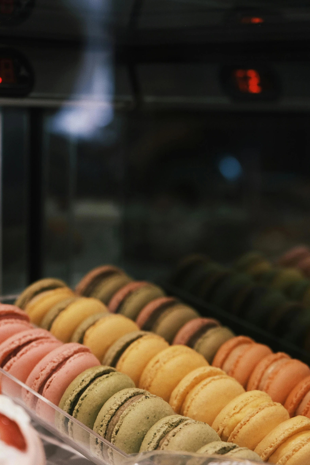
Measure the width of the orange macaron seen at (240, 357) from the image. Answer in mm. Answer in a sentence.
It measures about 39 mm.
Need to know how long the pastel colored dessert seen at (129, 418) is before moving on. Answer in mm. Answer in a sentence.
I'd guess 47 mm.
Out of the orange macaron seen at (240, 357) and the pastel colored dessert seen at (129, 418), which is closer in? Tell me briefly.
Looks like the pastel colored dessert.
